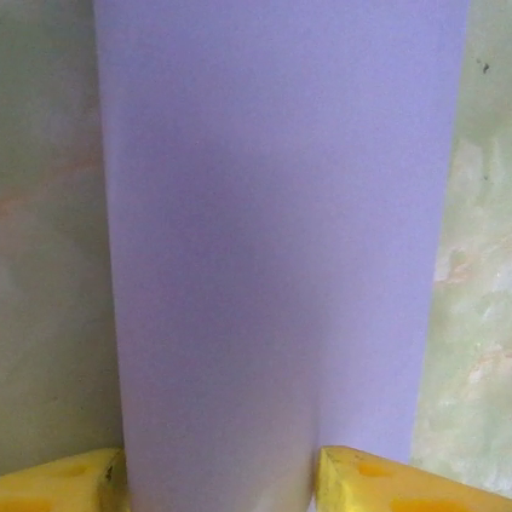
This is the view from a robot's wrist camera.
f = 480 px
(1) In the approach direction, what's the distance between the fingertips and the paper @ (x=277, y=132) (centimetres)?
Solution: 0.9 centimetres
(2) What lateral offset separates the paper @ (x=277, y=132) from the gripper's fingertips (centimetres)?
Solution: right by 0.9 centimetres
